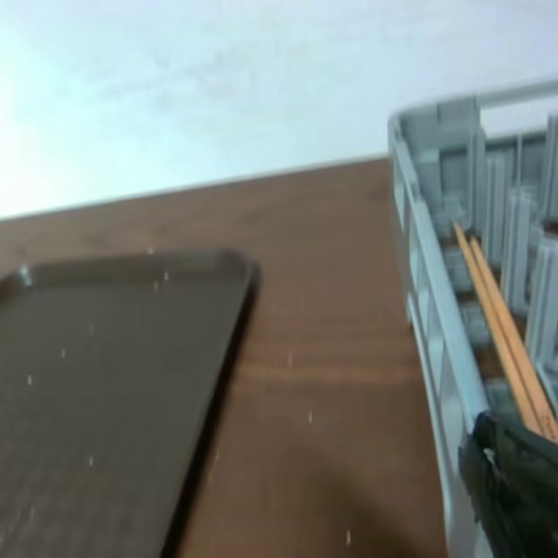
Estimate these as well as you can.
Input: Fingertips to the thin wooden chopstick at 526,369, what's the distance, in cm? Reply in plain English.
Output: Distance from the fingertips to the thin wooden chopstick at 526,369: 24.7 centimeters.
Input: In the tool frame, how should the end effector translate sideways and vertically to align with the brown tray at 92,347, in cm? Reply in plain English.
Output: It's 10.2 centimeters left and 16.3 centimeters down in the gripper's frame.
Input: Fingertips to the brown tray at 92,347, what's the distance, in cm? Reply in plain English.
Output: Distance from the fingertips to the brown tray: 35.1 centimeters.
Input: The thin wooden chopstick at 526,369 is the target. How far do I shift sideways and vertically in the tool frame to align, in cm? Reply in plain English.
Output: Shift 17.1 centimeters right and 8.7 centimeters down.
